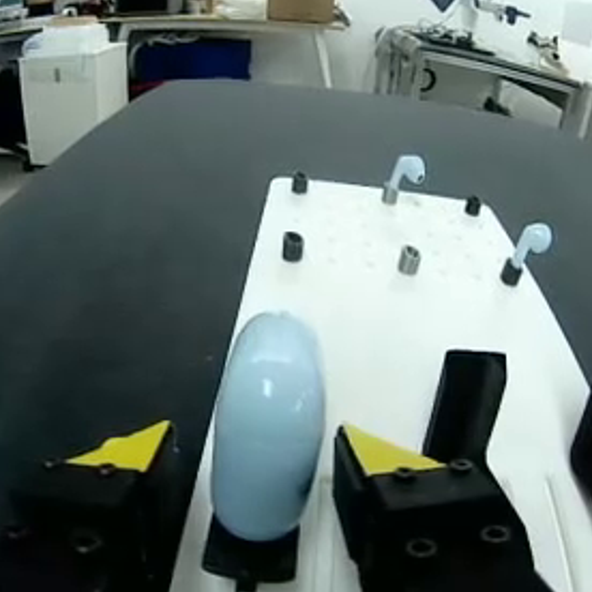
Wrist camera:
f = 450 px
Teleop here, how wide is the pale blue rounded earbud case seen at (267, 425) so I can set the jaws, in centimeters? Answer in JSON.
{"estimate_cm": 2.3}

